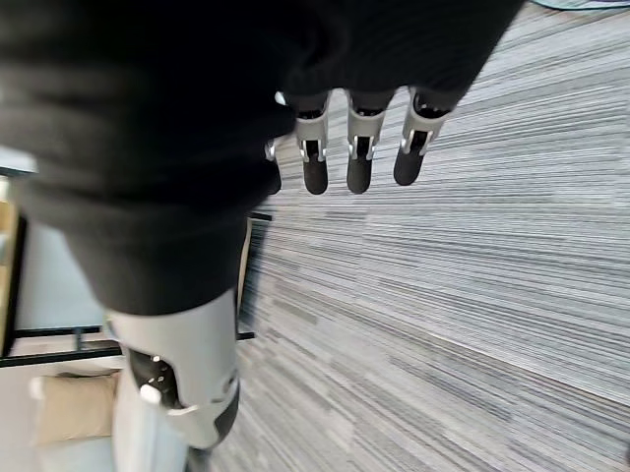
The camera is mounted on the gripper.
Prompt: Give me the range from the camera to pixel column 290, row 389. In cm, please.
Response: Roughly 107.0 centimeters.

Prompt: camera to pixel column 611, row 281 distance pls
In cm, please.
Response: Roughly 47.4 centimeters.

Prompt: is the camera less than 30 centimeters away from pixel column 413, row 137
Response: Yes.

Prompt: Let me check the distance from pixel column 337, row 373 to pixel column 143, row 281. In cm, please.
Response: Straight line: 93.0 centimeters.

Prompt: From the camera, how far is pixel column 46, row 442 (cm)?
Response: I'd estimate 142.5 centimeters.

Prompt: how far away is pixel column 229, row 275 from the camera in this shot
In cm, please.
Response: The camera is 7.1 centimeters from pixel column 229, row 275.

